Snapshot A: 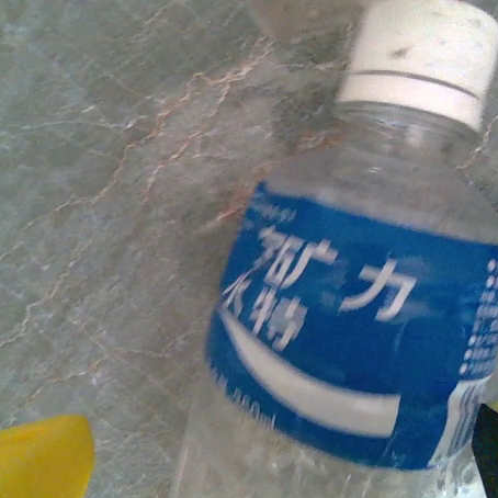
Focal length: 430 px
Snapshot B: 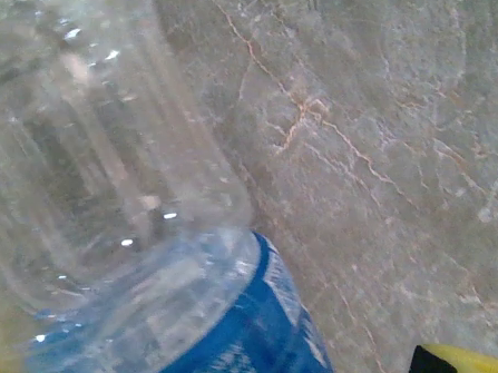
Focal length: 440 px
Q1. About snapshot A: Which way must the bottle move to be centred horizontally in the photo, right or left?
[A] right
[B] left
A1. B

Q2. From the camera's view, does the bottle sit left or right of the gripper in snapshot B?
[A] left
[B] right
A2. A

